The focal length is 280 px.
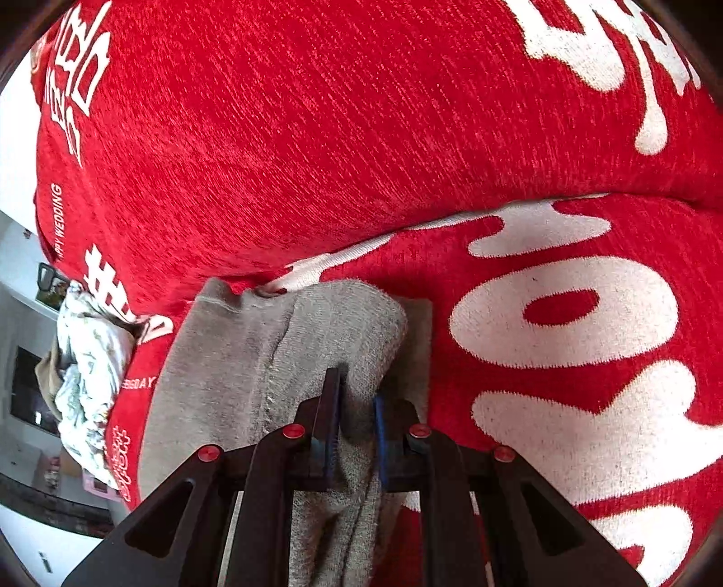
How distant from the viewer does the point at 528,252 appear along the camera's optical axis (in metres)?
0.140

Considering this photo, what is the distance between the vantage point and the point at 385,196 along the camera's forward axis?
14.5cm

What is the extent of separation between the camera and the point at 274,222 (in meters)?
0.174

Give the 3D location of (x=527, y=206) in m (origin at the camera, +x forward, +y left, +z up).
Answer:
(0.156, -0.120, 0.070)

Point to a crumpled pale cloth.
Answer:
[86, 375]

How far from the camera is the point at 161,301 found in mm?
334

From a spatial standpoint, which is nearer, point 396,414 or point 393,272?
point 396,414

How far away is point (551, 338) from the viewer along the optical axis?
0.360 ft

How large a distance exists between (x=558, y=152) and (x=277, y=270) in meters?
0.250

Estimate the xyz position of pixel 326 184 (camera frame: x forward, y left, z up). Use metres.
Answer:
(0.142, 0.015, 0.068)

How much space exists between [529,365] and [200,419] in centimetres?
18.9

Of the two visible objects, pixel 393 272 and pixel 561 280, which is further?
pixel 393 272

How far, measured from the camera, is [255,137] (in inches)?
4.90

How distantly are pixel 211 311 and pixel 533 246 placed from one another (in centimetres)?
24.4

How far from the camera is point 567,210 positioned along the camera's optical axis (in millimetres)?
136

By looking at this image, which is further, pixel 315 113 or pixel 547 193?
pixel 547 193

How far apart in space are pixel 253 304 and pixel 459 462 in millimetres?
193

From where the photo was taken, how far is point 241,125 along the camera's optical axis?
120 millimetres
